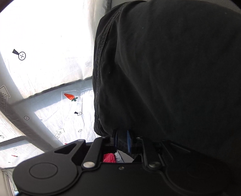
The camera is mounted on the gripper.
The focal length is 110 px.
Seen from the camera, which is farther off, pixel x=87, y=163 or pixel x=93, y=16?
pixel x=93, y=16

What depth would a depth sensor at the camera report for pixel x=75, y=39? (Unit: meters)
0.280

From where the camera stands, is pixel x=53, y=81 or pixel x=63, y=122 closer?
pixel x=53, y=81

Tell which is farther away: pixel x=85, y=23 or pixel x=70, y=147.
pixel x=85, y=23

